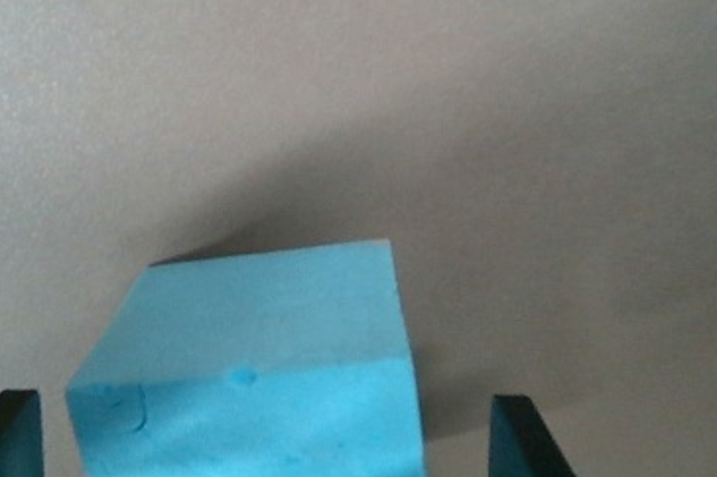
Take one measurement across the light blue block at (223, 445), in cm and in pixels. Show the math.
Physical size ≈ 5.8 cm
Edges: (84, 464), (418, 421)
Apparent size = sqrt((418 - 84)^2 + (464 - 421)^2) = 337 px
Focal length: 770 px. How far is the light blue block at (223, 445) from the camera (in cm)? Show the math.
Depth = focal length * physical size / apparent size = 770 * 5.8 / 337 = 13.3 cm
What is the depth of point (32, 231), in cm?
18.8
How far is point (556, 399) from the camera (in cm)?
19.3
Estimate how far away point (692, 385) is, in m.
0.190
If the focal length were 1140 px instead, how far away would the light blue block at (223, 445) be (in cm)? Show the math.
Depth = focal length * physical size / apparent size = 1140 * 5.8 / 337 = 19.6 cm
